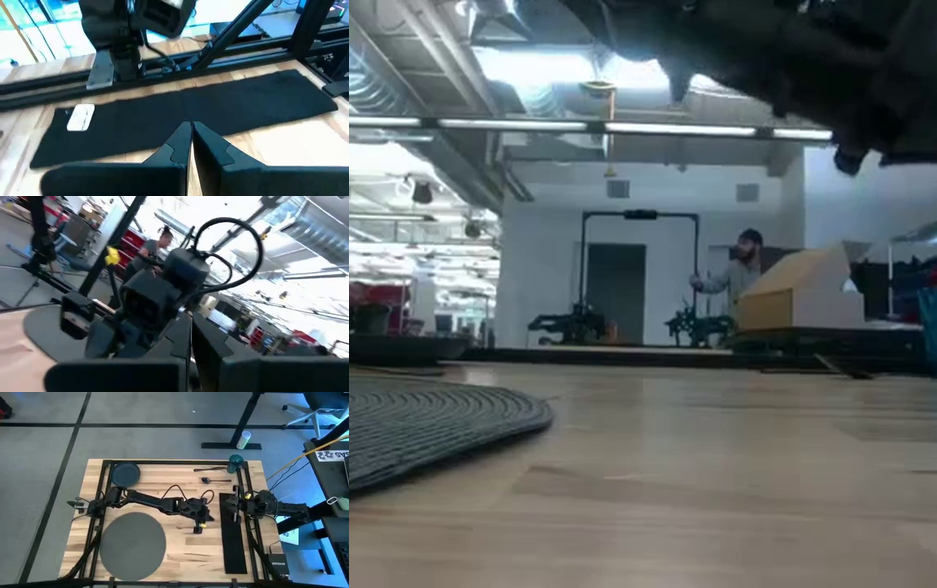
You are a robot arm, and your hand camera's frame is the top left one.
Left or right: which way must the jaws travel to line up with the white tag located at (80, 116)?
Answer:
left
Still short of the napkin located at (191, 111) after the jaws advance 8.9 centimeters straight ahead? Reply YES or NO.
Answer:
YES.
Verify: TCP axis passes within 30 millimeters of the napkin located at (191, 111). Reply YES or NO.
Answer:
NO.
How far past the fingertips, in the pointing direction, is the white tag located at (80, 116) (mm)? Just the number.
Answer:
189
